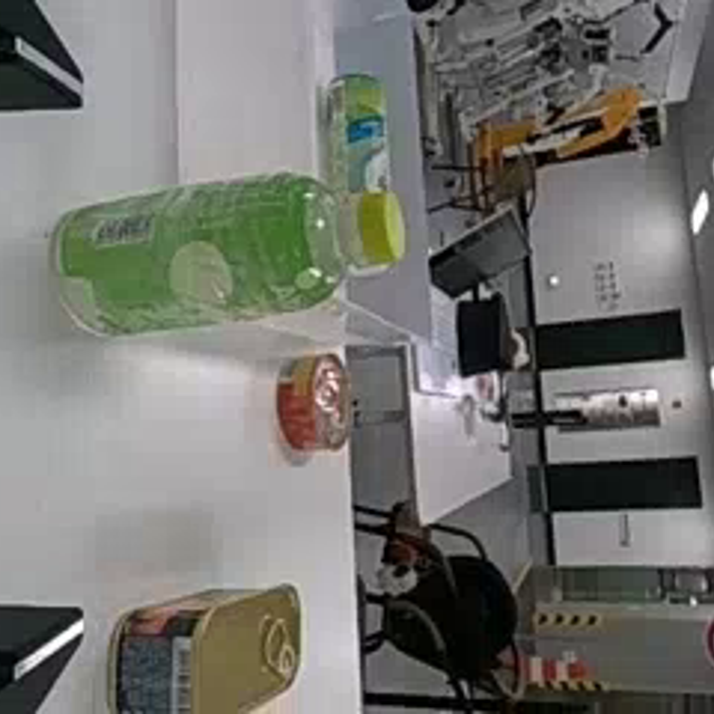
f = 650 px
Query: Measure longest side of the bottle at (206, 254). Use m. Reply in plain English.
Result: 0.152 m end to end.
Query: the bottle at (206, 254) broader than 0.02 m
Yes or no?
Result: yes
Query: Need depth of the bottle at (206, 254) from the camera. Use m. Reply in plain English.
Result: Somewhere near 0.263 m.
